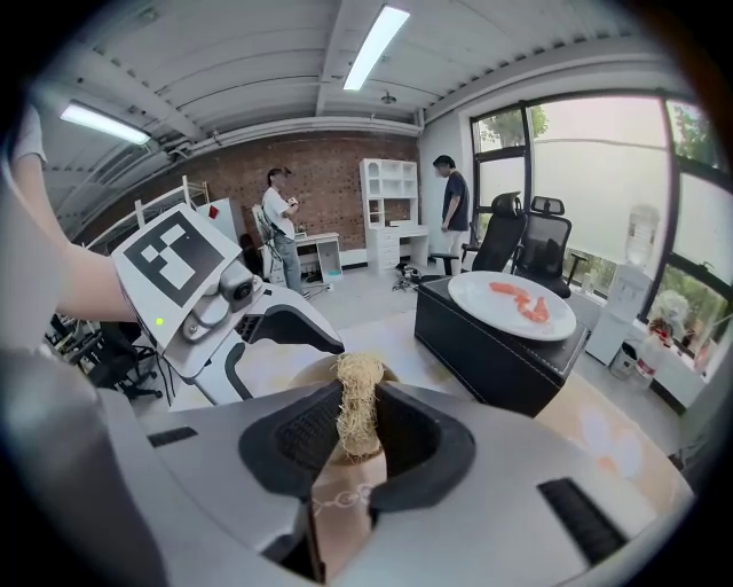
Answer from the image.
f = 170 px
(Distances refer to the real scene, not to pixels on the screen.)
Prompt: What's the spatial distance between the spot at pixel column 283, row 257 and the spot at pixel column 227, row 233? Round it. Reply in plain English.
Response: Going straight from the spot at pixel column 283, row 257 to the spot at pixel column 227, row 233 covers 1.0 m.

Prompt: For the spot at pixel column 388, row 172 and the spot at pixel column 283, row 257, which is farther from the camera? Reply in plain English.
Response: Between the spot at pixel column 388, row 172 and the spot at pixel column 283, row 257, the greater distance from the camera belongs to the spot at pixel column 388, row 172.

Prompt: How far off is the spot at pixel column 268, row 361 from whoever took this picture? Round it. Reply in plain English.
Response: The spot at pixel column 268, row 361 lies at roughly 0.3 m from the camera.

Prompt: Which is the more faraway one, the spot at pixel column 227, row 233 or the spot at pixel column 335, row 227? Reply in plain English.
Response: Checking the spot at pixel column 227, row 233 against the spot at pixel column 335, row 227, the farther from the camera turns out to be the spot at pixel column 335, row 227.

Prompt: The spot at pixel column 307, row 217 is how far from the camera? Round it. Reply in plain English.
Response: The distance from the camera to the spot at pixel column 307, row 217 is 2.7 m.

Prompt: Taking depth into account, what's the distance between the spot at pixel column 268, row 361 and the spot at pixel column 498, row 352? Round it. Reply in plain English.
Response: The spot at pixel column 498, row 352 lies at a distance from the spot at pixel column 268, row 361 of about 0.3 m.

